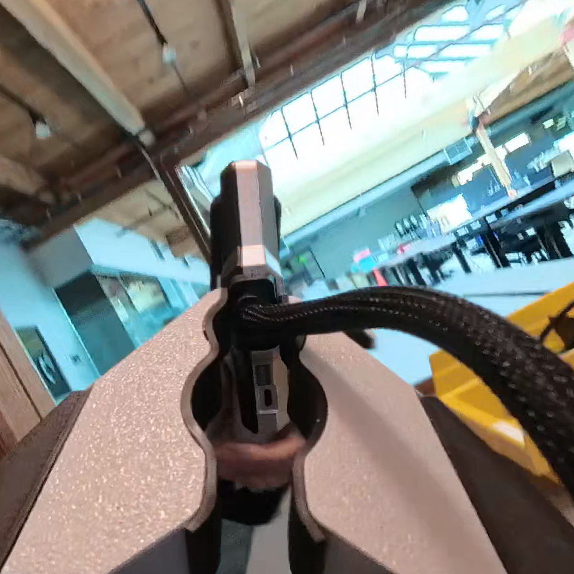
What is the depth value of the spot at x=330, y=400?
About 9.1 centimetres from the camera.
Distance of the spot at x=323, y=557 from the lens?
Somewhere near 6.7 centimetres.
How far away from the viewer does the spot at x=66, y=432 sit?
Looks like 8.0 centimetres.
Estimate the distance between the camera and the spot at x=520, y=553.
Depth: 6.5 centimetres.
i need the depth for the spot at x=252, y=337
The depth is 13.7 centimetres.
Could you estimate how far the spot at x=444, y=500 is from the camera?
I'd estimate 7.2 centimetres.
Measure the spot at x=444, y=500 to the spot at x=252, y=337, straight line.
Best guess: 7.4 centimetres.
